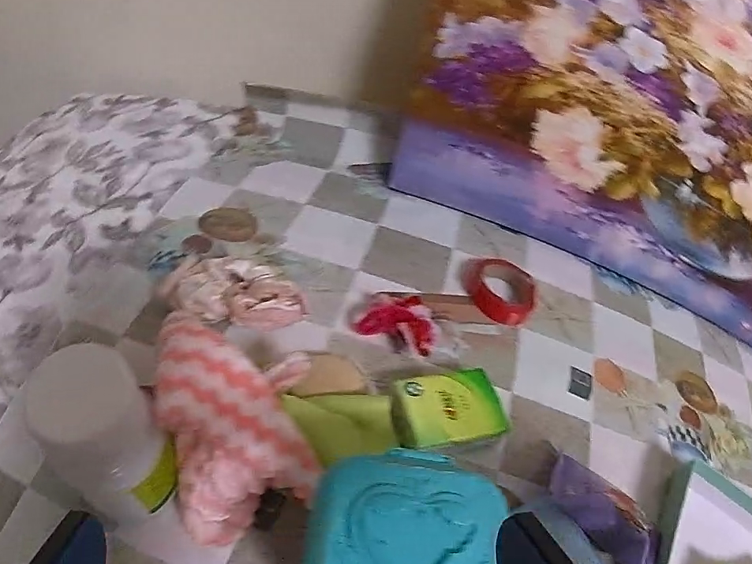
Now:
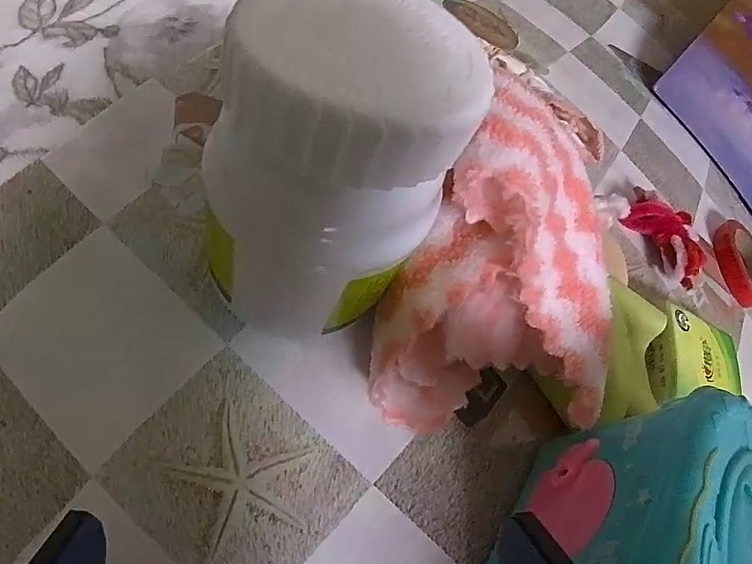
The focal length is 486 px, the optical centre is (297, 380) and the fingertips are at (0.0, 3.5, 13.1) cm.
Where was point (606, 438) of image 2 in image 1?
[345, 503]
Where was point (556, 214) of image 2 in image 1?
[227, 404]
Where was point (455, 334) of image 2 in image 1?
[221, 485]
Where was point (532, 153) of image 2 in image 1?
[186, 388]
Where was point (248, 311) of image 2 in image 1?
[114, 515]
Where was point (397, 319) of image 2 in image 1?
[180, 491]
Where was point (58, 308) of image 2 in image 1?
[20, 541]
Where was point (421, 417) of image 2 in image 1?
[231, 537]
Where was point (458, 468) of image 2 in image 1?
[268, 558]
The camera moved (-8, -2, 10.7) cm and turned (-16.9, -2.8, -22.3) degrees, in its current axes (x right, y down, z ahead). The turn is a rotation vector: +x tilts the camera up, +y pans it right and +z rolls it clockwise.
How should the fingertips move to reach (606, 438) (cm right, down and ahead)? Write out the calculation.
Same point in image 1: (345, 503)
Lens distortion: too large to triangulate
Estimated depth: about 12.0 cm
Right of the camera: about 9.0 cm
Down from the camera: about 1.7 cm
Offset = (right, down, depth) - fingertips = (9.0, 1.7, 12.0) - (0.0, 3.5, 13.1) = (9.0, -1.8, -1.1) cm
Would the fingertips close on that exact spot? no
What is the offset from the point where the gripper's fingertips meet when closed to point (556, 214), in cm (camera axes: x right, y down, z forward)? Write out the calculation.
Same point in image 1: (227, 404)
Lens distortion: too large to triangulate
Estimated depth: about 11.1 cm
Right of the camera: about 6.9 cm
Down from the camera: about -4.4 cm
Offset = (right, down, depth) - fingertips = (6.9, -4.4, 11.1) - (0.0, 3.5, 13.1) = (6.9, -7.9, -2.0) cm
Would the fingertips close on that exact spot? no
